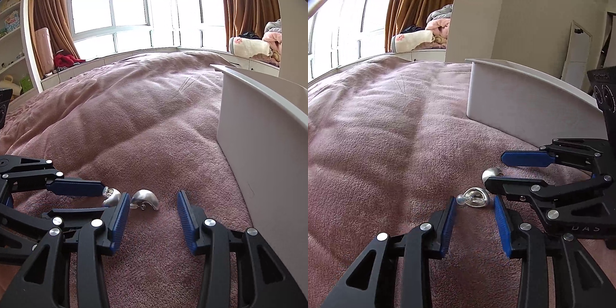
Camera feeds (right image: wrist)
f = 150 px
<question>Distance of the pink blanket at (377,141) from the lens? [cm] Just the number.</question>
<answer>14.1</answer>
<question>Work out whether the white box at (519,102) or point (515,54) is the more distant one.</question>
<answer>point (515,54)</answer>
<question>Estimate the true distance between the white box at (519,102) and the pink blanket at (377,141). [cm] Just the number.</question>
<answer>17.9</answer>
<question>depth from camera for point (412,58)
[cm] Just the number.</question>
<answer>122.5</answer>
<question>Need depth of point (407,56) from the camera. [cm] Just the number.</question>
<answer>120.4</answer>
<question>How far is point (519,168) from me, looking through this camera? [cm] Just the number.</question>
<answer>15.6</answer>
